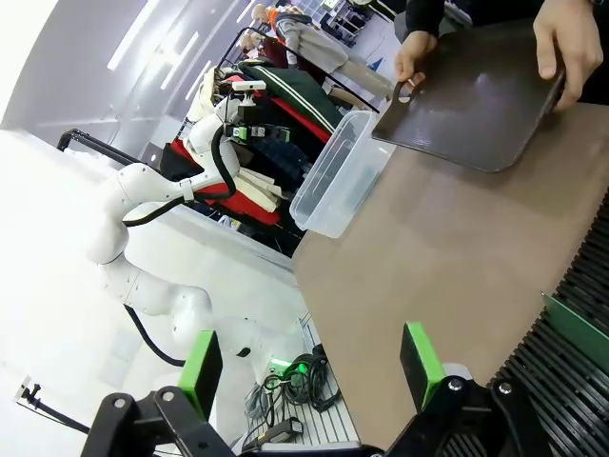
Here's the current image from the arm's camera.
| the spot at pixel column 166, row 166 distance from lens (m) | 1.98 |
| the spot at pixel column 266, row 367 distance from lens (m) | 0.96 |
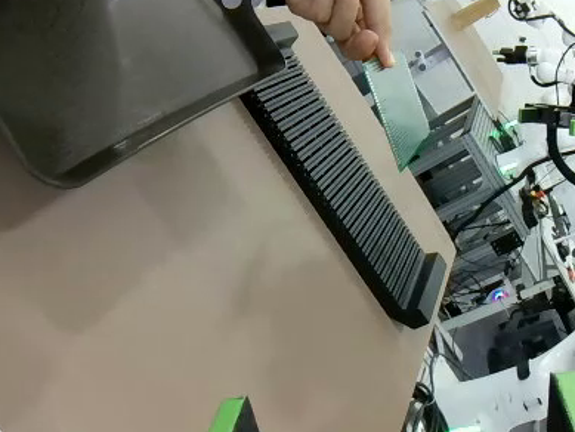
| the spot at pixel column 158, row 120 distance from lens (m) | 0.51 |
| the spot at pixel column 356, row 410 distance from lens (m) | 0.60 |
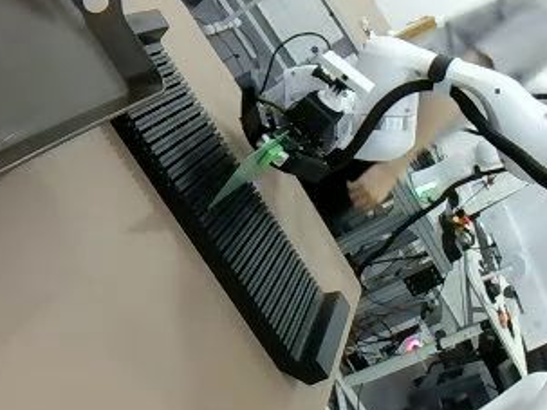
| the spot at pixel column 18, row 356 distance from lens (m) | 0.44 |
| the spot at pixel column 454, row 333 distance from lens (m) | 2.79 |
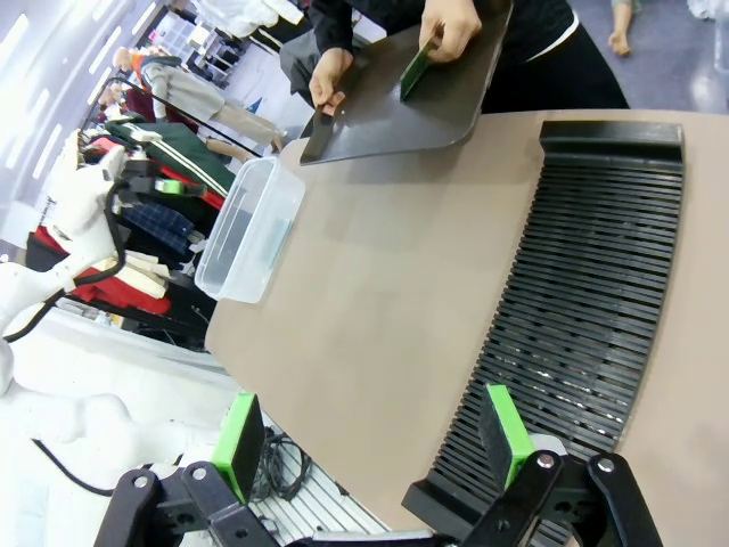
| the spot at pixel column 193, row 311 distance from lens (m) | 2.22 |
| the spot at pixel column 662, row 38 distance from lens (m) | 1.22 |
